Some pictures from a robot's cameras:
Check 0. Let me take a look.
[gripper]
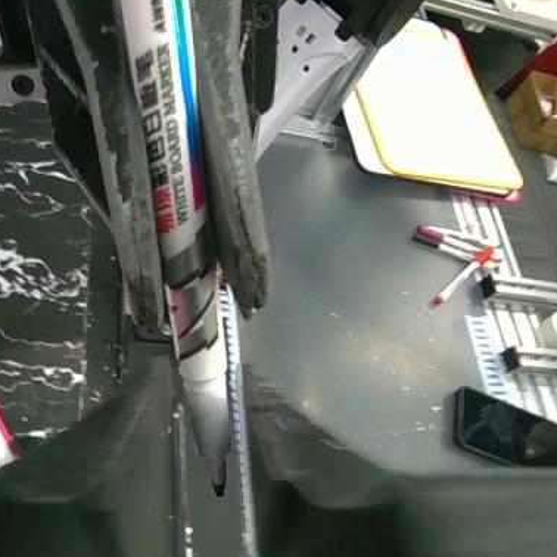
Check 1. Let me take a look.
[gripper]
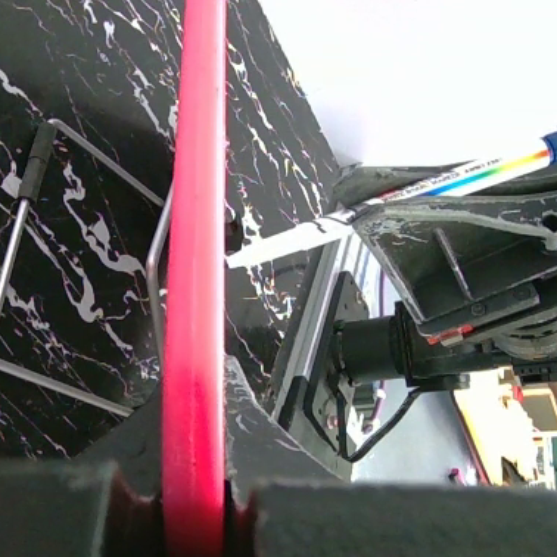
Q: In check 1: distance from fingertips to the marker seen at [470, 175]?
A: 13.0 centimetres.
